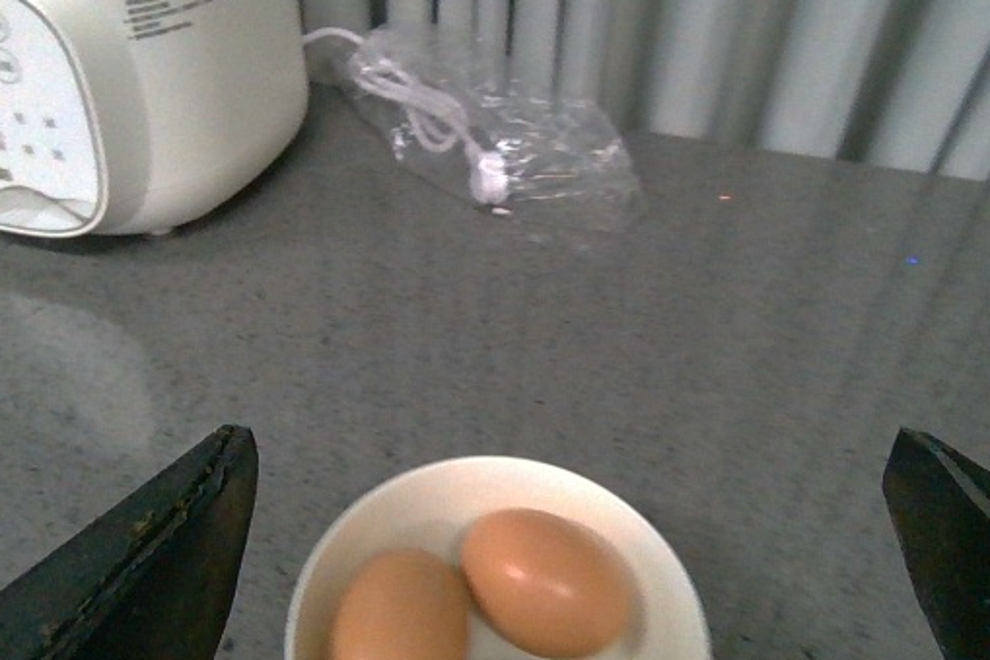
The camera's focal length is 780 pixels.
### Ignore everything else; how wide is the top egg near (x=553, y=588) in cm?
4.1

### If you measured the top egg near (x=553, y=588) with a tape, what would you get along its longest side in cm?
5.8

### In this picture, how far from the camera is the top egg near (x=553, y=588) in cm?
23.7

